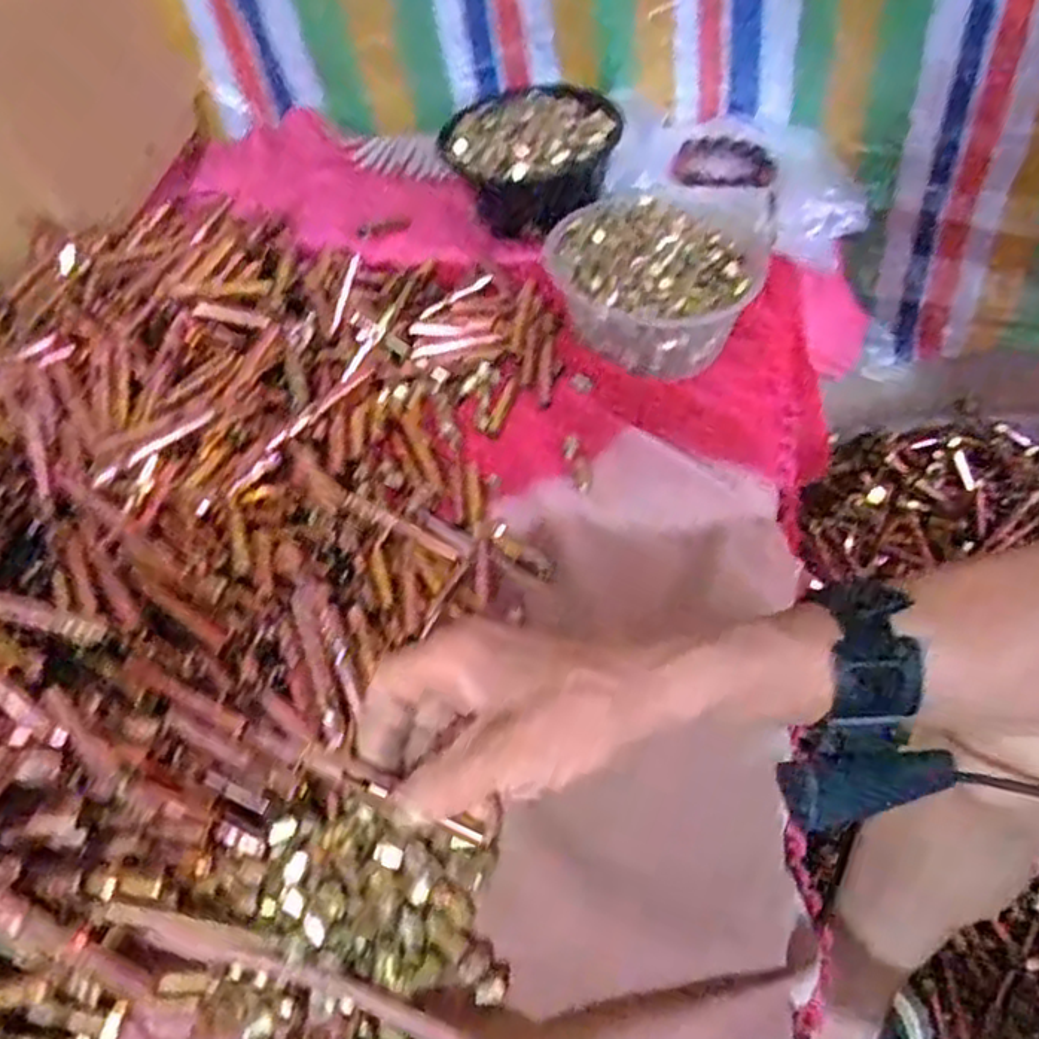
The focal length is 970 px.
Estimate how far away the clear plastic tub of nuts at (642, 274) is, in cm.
74.9
